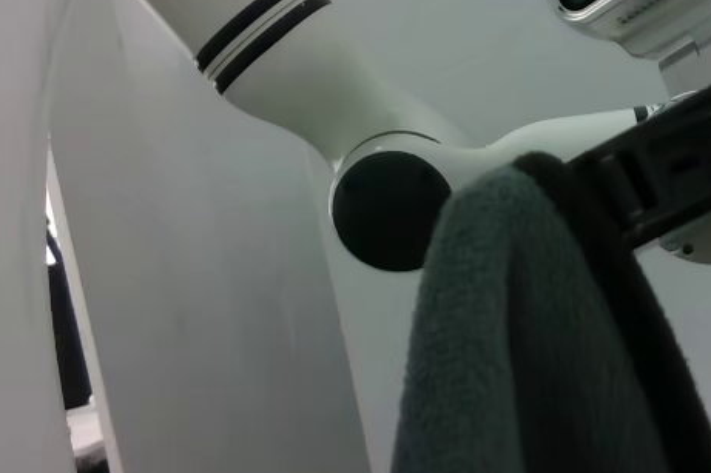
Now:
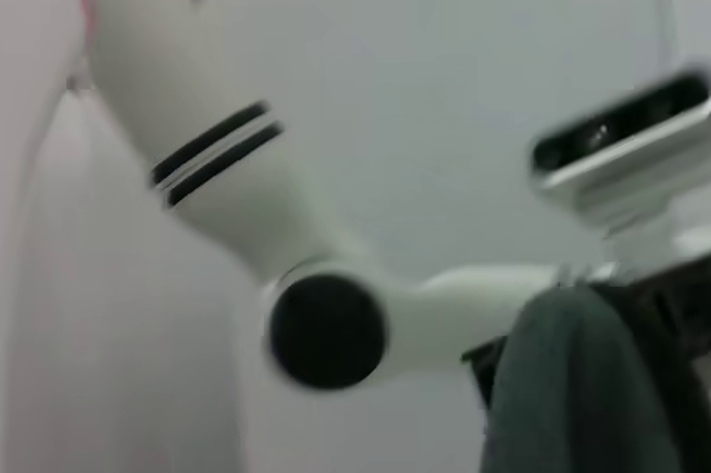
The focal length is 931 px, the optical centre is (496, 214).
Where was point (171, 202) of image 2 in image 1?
[220, 89]
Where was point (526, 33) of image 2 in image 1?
out of view
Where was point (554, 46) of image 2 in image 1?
out of view
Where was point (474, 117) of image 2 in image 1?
out of view
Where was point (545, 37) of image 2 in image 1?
out of view
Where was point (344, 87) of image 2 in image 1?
out of view
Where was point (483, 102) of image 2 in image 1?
out of view
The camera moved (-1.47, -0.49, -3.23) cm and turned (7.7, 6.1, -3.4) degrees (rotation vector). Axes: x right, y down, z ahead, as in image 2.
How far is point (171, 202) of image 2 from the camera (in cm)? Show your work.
Match in image 1: (220, 89)
Lens distortion: small
With the camera's turn undone = (220, 89) rotated by (-7.7, -6.1, 3.4) degrees = (116, 193)
Shift in x = 116 - 171 = -55 px
Pixels from centre = 116 - 496 = -380 px
Depth = (focal length * move right - pixels from centre * move ahead) / shift = (931 * (-1.47) - (-380) * (-3.23)) / (-55) = (-1368.57 - 1227.4) / (-55) = -2595.97 / (-55) = 47.2 cm
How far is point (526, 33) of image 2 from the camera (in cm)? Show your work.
Match in image 1: out of view, so can't triangulate
Estimated depth ~ 76.5 cm
